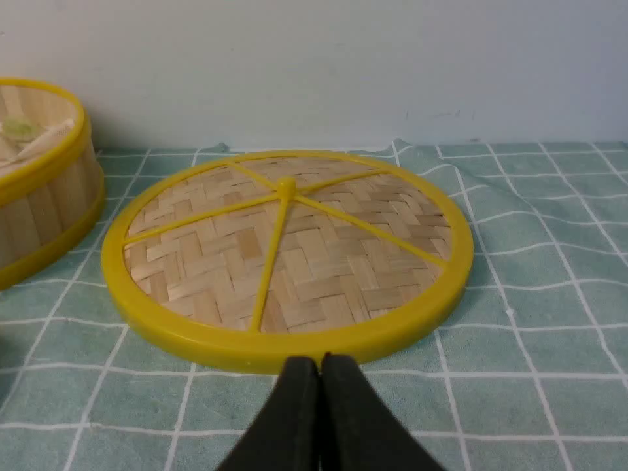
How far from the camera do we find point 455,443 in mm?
285

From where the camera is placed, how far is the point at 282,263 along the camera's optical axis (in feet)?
1.198

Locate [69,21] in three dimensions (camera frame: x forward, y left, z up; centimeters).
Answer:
(51.9, 21.4, 18.7)

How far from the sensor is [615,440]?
28.5cm

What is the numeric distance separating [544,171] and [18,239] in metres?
0.427

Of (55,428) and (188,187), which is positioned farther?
(188,187)

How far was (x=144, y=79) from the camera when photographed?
0.548m

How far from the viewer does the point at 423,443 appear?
0.285 metres

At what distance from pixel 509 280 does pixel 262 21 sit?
304mm

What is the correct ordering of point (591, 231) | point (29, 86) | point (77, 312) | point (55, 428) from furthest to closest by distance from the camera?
point (29, 86) → point (591, 231) → point (77, 312) → point (55, 428)

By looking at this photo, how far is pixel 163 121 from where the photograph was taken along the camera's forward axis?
0.571m

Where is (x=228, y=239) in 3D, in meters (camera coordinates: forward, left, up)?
(0.388, 0.056, -0.003)

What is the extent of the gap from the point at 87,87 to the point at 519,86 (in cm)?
39.9

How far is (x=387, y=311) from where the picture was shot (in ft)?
1.123

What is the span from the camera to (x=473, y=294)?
381mm

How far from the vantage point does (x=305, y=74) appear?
546 mm

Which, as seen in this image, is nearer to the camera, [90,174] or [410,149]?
[90,174]

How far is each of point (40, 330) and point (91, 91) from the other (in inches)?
11.01

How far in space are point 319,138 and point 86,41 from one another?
228mm

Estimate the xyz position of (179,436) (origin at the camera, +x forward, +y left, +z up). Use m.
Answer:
(0.292, 0.067, -0.099)

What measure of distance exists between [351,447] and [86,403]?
0.265 metres

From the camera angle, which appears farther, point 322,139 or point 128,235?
point 322,139

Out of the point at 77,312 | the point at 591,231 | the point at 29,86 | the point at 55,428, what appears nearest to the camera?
the point at 55,428
